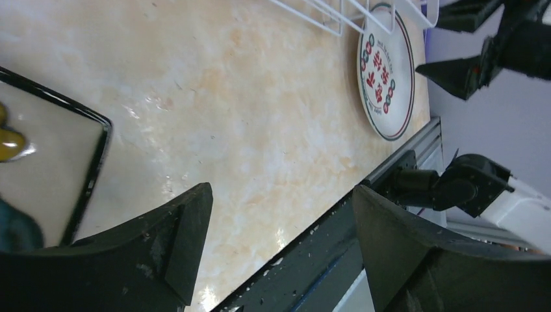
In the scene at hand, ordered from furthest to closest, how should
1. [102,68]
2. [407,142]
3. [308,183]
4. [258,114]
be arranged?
[407,142], [308,183], [258,114], [102,68]

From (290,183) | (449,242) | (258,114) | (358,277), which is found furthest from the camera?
(358,277)

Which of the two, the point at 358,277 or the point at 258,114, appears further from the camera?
the point at 358,277

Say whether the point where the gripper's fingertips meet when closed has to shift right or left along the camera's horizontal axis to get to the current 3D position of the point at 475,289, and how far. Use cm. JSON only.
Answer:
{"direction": "right", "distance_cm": 3.9}

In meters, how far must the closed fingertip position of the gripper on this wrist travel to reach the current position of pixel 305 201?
0.17

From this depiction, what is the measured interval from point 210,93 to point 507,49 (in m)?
0.35

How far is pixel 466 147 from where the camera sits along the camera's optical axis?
2.216 feet

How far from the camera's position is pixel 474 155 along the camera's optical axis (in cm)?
40.7

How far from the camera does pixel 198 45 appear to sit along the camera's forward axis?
21.4 cm

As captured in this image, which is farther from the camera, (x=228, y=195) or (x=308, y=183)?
(x=308, y=183)

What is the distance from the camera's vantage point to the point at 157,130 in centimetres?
19.4

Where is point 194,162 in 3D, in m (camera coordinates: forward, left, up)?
(0.215, 0.065, -0.005)

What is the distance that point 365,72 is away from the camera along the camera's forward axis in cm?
40.0

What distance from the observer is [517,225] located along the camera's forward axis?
0.36 m

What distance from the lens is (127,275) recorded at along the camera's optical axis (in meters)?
0.07

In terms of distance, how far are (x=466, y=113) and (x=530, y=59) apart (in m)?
0.36

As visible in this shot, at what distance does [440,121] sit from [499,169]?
332 millimetres

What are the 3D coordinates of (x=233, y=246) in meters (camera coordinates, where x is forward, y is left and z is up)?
(0.244, 0.040, -0.078)

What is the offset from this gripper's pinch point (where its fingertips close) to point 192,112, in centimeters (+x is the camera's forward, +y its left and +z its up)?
(6.3, 6.7, 5.2)

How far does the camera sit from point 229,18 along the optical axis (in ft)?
0.77

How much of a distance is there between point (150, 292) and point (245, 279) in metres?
0.19

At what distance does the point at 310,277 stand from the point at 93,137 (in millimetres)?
264

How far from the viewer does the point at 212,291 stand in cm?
22.9

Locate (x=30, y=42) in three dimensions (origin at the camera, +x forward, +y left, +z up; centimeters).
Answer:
(14.5, 13.0, 5.9)

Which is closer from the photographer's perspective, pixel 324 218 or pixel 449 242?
pixel 449 242

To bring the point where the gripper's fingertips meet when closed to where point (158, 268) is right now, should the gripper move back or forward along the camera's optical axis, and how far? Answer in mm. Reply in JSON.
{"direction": "back", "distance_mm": 63}

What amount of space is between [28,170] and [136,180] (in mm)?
58
